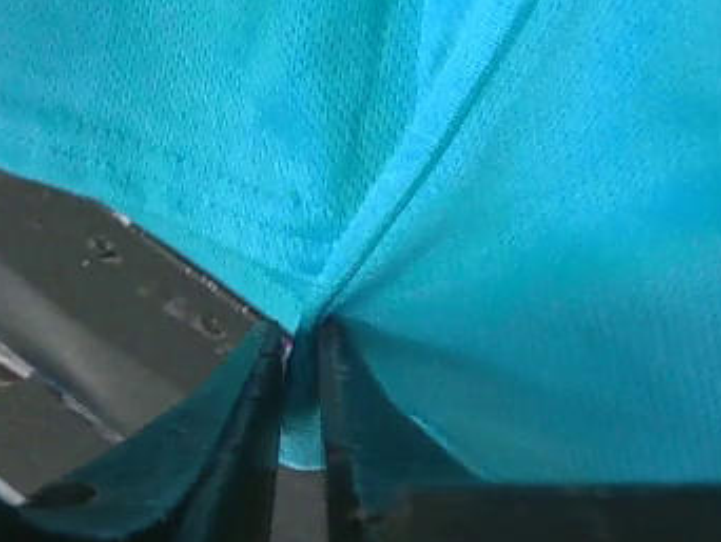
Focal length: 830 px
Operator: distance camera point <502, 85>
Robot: 127 mm
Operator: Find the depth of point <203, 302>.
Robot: 193 mm
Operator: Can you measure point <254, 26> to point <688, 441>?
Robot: 102 mm
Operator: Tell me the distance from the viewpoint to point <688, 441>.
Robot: 141 mm
